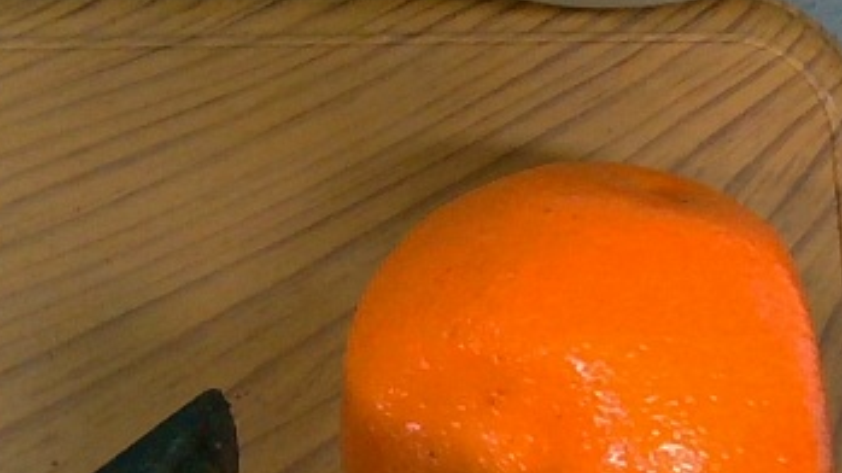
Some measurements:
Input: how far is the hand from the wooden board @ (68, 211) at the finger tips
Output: about 0.107 metres
